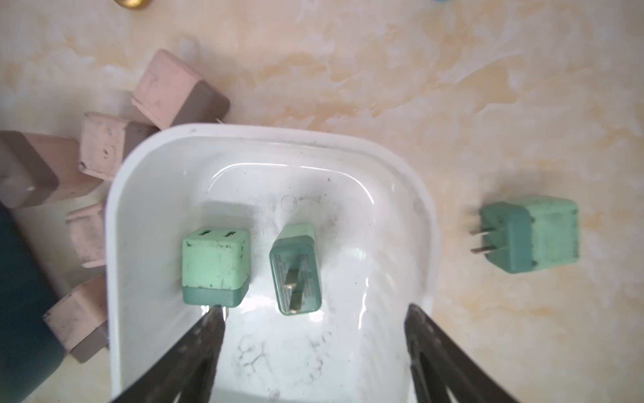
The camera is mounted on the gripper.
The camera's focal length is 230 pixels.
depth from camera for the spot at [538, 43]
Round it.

Roughly 15 cm

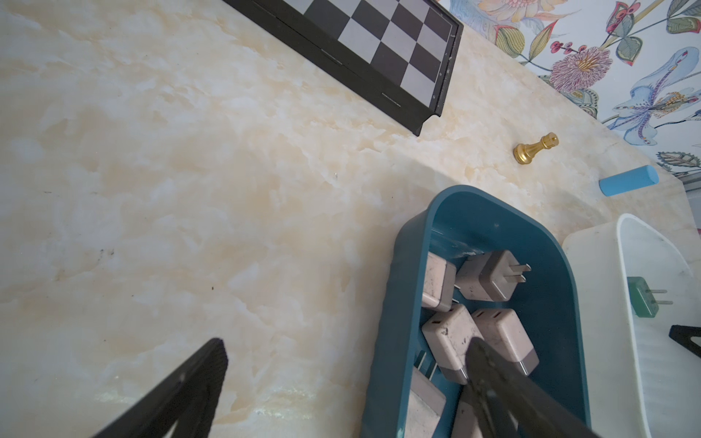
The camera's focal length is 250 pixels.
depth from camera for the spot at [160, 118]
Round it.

Roughly 19 cm

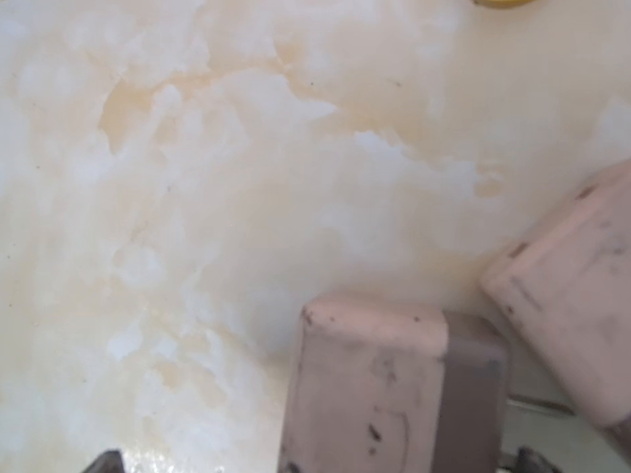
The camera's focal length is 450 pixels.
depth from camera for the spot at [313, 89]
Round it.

Roughly 13 cm

